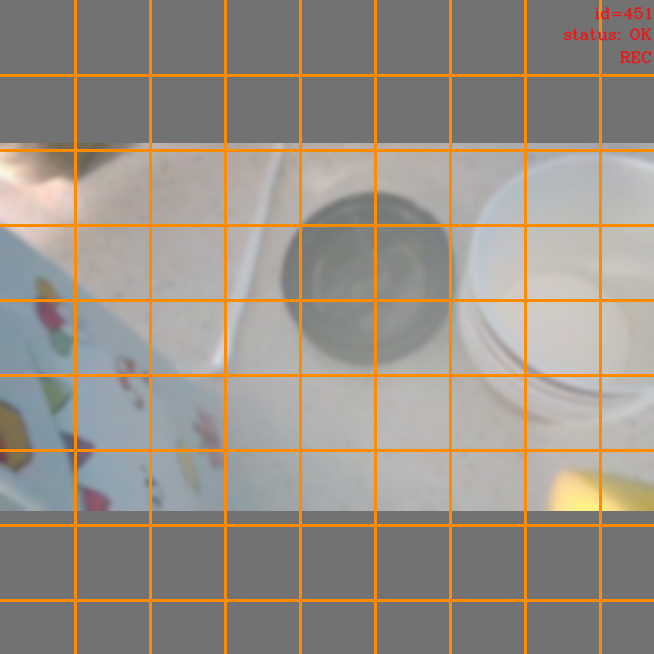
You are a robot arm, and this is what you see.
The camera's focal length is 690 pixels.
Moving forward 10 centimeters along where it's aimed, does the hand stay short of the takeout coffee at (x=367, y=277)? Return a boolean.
True
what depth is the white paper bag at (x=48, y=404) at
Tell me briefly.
About 17.6 centimeters.
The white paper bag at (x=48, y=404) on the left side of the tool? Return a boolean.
True
